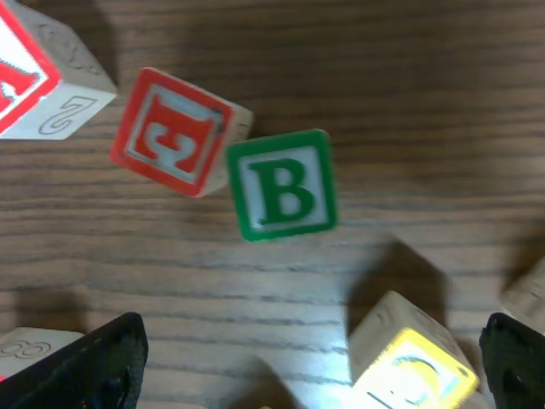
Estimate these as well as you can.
> Which of the green-bordered cube at (281, 174) or the block at (183, 124) would come nearer the other if slid rightward in the camera's view?
the block
> After turning the image a quarter turn clockwise, would the green-bordered cube at (281, 174) sit above or below the block at (183, 124)?
below
